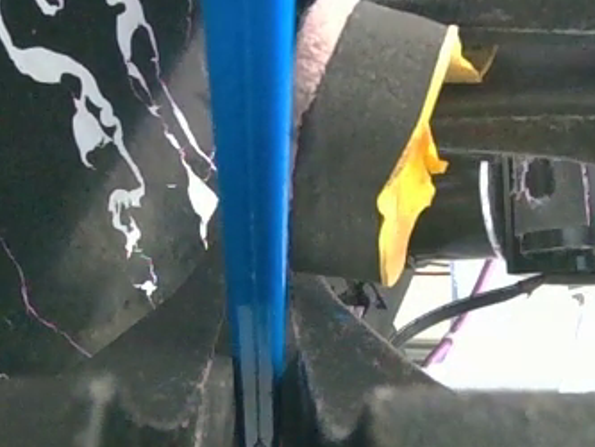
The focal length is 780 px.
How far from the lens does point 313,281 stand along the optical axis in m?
0.11

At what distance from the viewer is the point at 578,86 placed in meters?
0.10

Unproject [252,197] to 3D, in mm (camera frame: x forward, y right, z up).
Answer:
(62, -4, 2)

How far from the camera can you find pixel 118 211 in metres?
0.27

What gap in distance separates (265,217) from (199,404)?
0.72 inches

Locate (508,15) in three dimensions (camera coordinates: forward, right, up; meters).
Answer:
(0.095, 0.026, 0.026)

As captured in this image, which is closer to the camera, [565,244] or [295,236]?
[295,236]

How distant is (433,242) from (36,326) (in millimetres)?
223

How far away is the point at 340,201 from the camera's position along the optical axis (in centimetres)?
8.9

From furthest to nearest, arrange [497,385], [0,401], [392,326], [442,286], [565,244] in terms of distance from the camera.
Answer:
[497,385] → [442,286] → [392,326] → [565,244] → [0,401]

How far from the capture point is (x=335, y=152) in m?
0.09

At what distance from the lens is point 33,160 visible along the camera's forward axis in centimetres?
23.9

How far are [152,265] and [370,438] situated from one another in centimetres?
25.3

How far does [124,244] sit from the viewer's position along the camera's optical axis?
0.888 feet

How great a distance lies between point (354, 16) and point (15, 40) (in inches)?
7.16

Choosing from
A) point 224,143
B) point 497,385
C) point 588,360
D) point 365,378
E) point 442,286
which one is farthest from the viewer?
point 588,360

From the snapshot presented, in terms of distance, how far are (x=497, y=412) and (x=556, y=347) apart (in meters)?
0.69

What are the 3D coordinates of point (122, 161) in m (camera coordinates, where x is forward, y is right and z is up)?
(0.271, -0.062, 0.022)

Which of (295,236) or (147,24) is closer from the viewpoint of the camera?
(295,236)

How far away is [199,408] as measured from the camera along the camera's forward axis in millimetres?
67

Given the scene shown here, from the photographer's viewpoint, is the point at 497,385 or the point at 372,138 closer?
the point at 372,138

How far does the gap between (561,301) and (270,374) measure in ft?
2.20

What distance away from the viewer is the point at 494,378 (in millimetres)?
562
